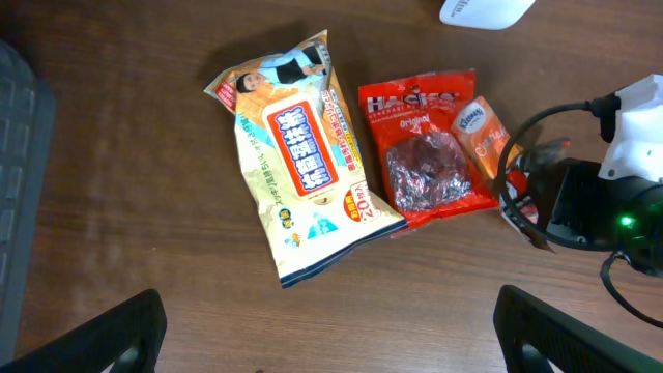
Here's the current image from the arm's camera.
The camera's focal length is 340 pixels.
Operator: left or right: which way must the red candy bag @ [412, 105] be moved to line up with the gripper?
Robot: left
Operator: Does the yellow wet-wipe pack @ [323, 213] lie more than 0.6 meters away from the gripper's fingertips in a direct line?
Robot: no
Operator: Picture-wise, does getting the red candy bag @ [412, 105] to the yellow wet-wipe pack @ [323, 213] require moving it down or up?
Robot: down
